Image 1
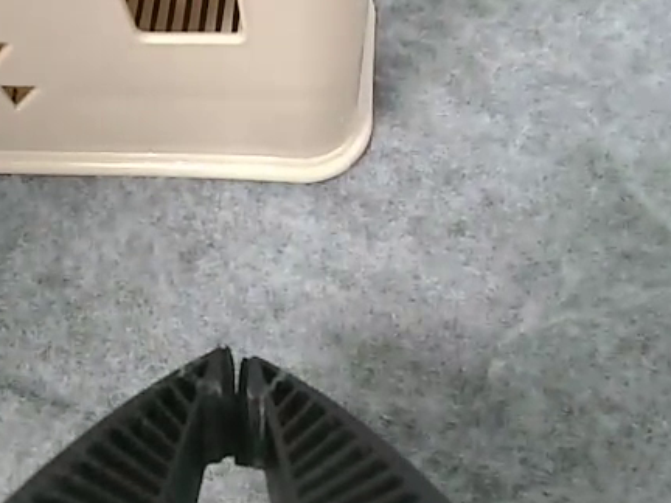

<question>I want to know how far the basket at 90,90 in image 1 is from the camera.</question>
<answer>15.6cm</answer>
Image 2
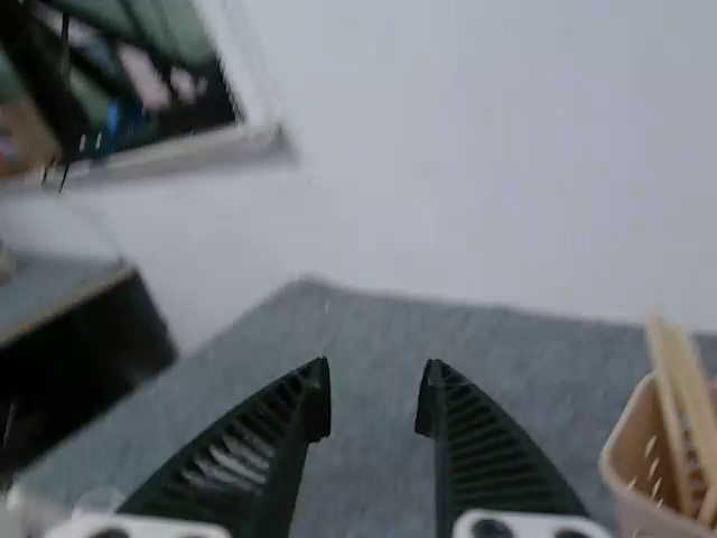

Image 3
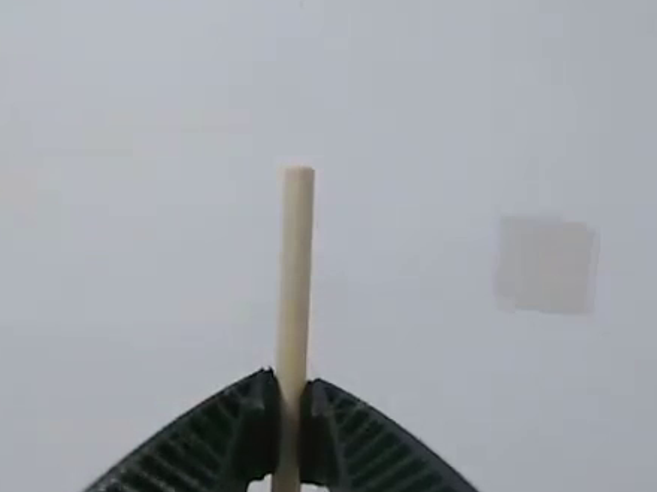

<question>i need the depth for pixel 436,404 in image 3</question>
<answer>39.1cm</answer>
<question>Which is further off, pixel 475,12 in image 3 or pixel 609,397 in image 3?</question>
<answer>pixel 475,12 in image 3</answer>
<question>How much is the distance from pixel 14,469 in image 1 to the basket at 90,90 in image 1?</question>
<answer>9.2cm</answer>
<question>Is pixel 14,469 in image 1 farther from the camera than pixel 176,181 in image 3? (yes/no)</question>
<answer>no</answer>
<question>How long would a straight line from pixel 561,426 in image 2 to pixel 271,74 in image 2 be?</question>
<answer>47.1cm</answer>
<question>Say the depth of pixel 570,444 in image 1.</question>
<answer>16.7cm</answer>
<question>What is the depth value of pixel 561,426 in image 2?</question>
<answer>38.0cm</answer>
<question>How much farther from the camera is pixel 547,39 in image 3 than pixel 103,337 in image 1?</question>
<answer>24.6cm</answer>
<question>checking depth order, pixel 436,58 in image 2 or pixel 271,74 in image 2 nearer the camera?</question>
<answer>pixel 436,58 in image 2</answer>
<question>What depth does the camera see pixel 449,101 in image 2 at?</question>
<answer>48.7cm</answer>
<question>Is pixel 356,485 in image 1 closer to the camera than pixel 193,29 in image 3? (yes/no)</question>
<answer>yes</answer>
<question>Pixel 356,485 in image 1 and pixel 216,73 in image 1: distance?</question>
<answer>9.2cm</answer>
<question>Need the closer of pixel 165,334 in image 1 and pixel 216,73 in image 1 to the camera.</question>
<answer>pixel 216,73 in image 1</answer>
